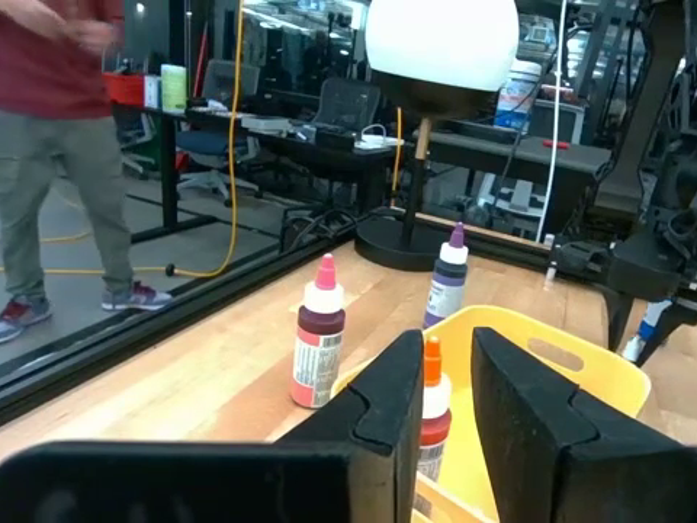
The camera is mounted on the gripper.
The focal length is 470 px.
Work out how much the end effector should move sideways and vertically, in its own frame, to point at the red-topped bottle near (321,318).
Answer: The alignment correction needed for the red-topped bottle near (321,318) in the gripper frame is 7 cm left and 9 cm down.
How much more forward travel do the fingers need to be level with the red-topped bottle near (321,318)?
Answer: 21 cm more.
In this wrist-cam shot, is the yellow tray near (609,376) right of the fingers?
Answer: yes
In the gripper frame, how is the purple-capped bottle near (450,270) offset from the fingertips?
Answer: Shift 3 cm right, 11 cm down and 35 cm forward.
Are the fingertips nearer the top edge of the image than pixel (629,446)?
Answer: Yes.
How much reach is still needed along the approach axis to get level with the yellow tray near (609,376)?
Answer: Roughly 20 cm ahead of the tips.
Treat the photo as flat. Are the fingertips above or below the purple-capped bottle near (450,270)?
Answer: The fingertips appear below the purple-capped bottle near (450,270) in the photo.
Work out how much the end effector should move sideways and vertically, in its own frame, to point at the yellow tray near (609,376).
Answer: The sideways and vertical offset from the gripper's axis to the yellow tray near (609,376) is 14 cm right and 14 cm down.
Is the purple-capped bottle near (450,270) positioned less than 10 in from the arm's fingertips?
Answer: no
